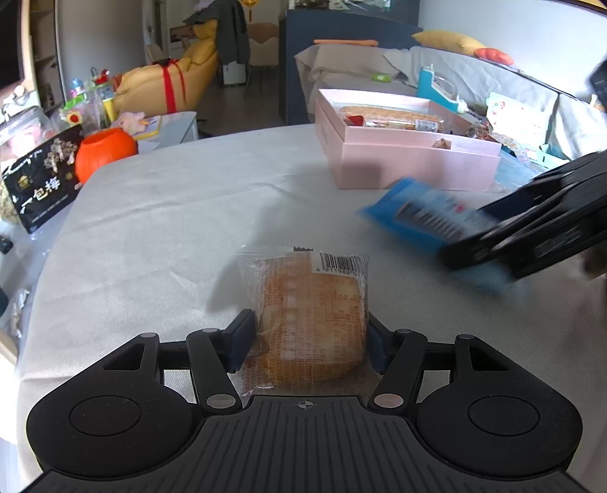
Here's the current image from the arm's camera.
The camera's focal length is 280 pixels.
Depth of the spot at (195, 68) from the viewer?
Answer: ~137.5 cm.
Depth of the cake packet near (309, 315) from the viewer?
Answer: ~12.5 cm.
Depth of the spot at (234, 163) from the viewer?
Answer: ~32.3 cm.
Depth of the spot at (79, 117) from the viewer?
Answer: ~44.3 cm.
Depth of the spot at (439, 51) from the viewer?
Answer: ~116.0 cm.
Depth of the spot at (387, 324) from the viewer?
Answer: ~16.3 cm.
